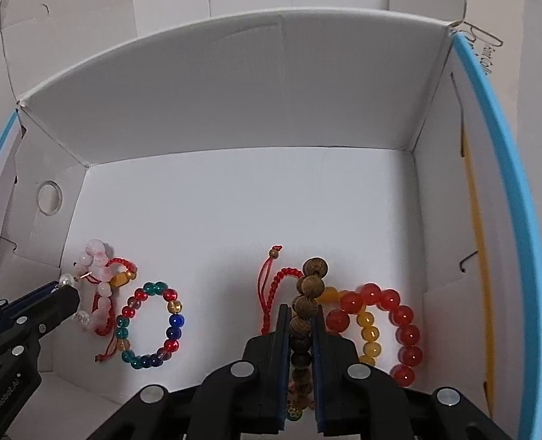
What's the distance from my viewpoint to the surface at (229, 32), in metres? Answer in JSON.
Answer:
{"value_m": 0.135}
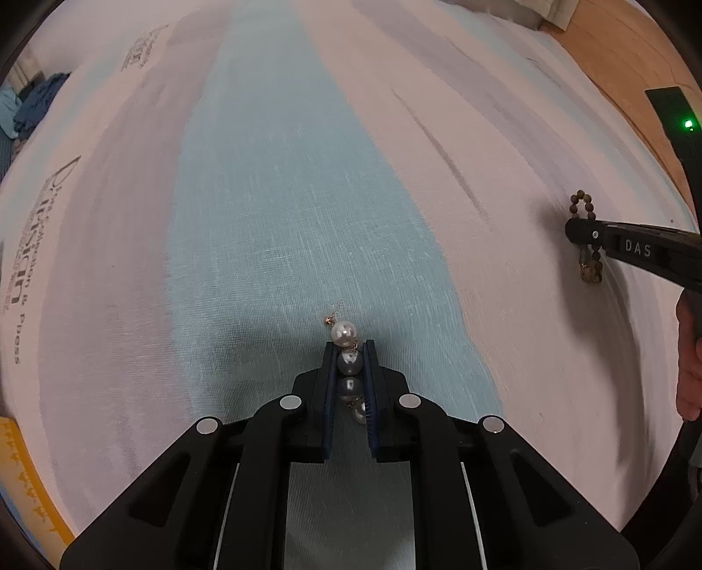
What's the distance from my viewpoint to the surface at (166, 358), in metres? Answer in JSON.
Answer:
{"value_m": 0.110}
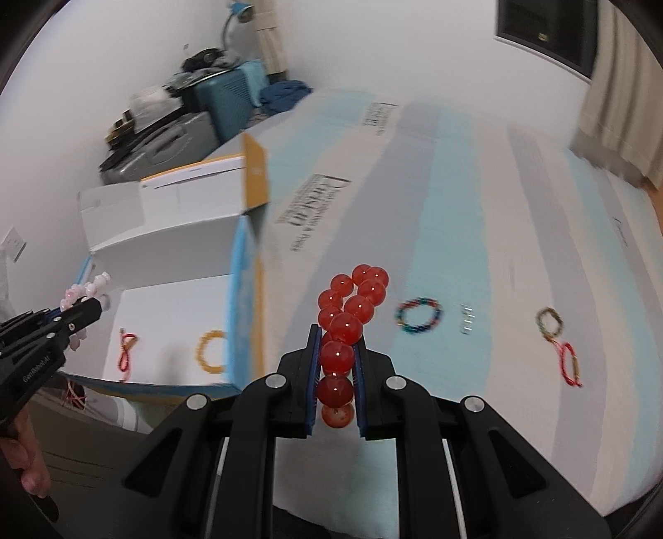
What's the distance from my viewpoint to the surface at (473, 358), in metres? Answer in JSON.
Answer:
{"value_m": 0.306}
